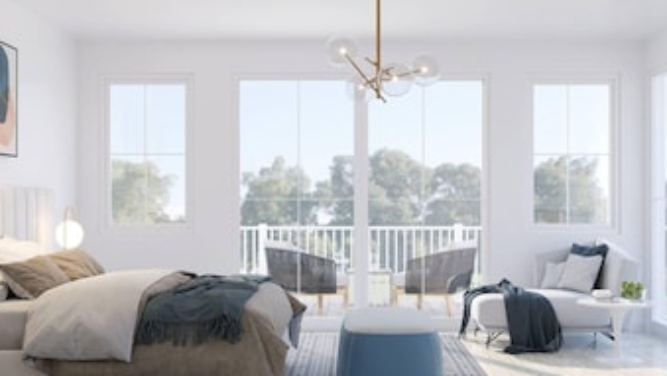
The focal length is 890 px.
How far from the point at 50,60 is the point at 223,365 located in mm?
3848

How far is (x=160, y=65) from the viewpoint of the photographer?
8130 millimetres

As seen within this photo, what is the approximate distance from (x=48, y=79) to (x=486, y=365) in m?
4.16

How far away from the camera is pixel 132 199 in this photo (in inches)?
322

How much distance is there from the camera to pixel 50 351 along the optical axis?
453 centimetres

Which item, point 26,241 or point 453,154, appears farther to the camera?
point 453,154

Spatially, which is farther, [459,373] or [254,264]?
[254,264]

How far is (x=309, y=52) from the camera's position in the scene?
8126 mm

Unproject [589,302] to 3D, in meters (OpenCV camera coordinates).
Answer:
(1.91, 0.85, 6.61)

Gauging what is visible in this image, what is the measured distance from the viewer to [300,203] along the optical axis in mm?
8226

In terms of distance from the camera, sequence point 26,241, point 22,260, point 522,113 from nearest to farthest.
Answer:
point 22,260 → point 26,241 → point 522,113

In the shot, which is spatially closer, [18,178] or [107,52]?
[18,178]

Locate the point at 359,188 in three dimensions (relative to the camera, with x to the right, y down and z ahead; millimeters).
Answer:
(235, 1, 8177)

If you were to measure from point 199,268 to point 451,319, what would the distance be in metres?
2.33

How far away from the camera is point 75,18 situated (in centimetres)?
717

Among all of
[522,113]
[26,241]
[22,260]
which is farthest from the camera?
[522,113]

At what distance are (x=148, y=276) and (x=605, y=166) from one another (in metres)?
4.80

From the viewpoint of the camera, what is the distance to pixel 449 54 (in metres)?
8.14

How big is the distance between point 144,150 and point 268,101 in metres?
1.21

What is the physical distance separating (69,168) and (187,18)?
5.96 feet

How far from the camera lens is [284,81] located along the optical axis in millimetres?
8230

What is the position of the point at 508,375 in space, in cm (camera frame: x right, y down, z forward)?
(117, 125, 593)

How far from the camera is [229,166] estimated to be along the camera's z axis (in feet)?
26.6
